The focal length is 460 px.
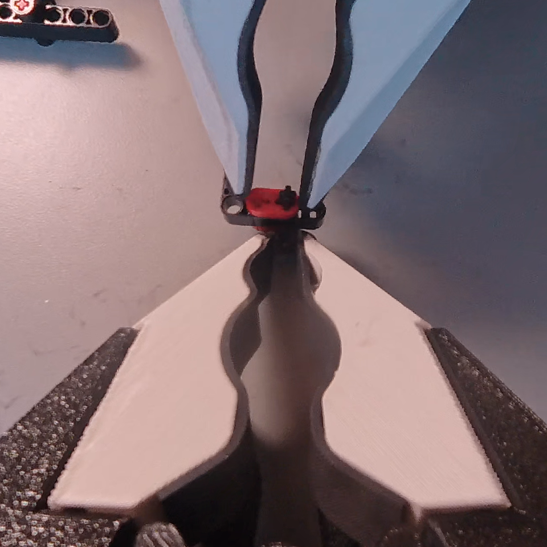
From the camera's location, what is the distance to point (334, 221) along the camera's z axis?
6.19 inches

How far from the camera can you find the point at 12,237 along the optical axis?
15.4 cm

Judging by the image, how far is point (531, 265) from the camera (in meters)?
0.15

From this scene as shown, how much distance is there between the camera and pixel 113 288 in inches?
5.92

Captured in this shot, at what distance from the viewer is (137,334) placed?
0.314 feet

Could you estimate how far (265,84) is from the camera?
0.17 metres

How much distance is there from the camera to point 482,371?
3.35 inches

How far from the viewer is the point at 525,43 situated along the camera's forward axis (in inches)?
6.97
